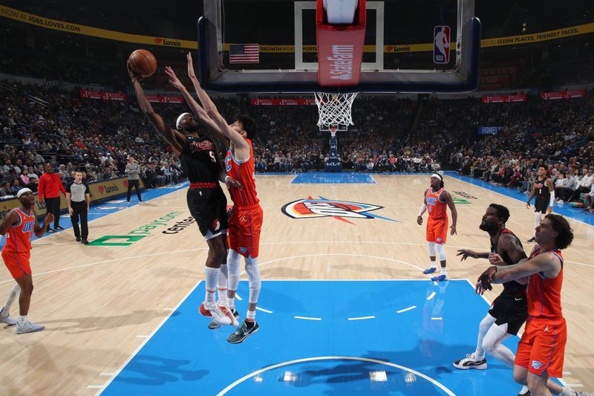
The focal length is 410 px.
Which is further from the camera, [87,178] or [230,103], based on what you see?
[230,103]

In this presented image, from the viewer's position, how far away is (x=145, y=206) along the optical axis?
47.2 ft

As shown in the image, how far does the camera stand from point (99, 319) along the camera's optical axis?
5461 millimetres

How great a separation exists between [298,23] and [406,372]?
560cm

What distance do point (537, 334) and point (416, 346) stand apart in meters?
1.74

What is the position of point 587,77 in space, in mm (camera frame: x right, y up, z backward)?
(20455, 8464, -28781)

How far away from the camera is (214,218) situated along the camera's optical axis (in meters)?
4.07

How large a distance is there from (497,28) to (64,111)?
1201 inches

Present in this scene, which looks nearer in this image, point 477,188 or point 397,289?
point 397,289

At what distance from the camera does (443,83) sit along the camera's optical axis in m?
5.82

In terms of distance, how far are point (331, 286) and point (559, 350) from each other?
385 cm

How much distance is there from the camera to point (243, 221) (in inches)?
160

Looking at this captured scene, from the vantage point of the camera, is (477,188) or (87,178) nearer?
(87,178)

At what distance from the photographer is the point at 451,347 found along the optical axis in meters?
4.58

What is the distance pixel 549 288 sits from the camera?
3.03 meters

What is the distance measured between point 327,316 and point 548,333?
2.86m

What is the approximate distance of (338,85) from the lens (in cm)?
609

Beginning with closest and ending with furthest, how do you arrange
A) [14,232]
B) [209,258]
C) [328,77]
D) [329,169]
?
[209,258] < [14,232] < [328,77] < [329,169]

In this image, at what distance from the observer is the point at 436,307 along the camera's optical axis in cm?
569

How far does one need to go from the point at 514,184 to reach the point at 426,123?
1584 cm

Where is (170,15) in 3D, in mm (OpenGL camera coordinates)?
(-9692, 13984, -31312)

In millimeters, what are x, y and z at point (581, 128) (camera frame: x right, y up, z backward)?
(16568, 4028, -23859)

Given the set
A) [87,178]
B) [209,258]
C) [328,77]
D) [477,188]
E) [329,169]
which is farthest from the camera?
[329,169]
